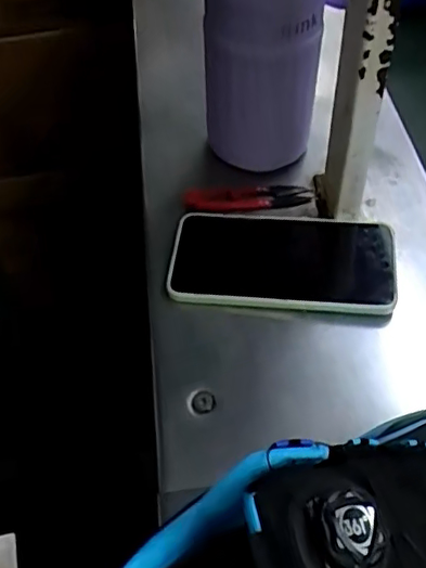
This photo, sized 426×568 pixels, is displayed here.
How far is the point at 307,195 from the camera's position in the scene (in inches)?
19.73

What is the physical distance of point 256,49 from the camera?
432mm

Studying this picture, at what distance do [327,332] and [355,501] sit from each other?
0.662 ft

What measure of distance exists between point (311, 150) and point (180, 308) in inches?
7.76

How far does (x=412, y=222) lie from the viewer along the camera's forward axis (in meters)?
0.485

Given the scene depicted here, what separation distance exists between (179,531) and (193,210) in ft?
0.872

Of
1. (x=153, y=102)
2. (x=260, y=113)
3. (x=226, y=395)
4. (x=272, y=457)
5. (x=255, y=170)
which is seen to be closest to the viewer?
(x=272, y=457)

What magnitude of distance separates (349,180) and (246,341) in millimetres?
133

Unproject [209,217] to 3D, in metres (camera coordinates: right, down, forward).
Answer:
(-0.002, -0.051, 0.476)

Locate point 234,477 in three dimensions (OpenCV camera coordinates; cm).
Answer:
(0.9, 7.9, 26.2)

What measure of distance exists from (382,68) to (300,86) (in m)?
0.105

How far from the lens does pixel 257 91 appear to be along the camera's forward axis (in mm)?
444

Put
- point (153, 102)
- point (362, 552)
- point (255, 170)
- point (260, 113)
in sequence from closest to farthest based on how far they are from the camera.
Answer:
1. point (362, 552)
2. point (260, 113)
3. point (255, 170)
4. point (153, 102)

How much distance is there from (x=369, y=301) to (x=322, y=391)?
7.3cm

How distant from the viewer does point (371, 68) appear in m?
0.351

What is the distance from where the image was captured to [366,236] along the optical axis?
1.525ft

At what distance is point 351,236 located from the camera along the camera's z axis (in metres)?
0.474

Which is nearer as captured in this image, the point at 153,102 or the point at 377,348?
the point at 377,348

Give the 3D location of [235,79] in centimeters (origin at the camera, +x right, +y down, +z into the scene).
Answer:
(1.6, -14.7, 43.7)

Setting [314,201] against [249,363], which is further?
[314,201]

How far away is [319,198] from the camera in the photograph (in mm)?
499

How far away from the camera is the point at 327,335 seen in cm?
42.7

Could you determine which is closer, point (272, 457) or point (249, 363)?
point (272, 457)
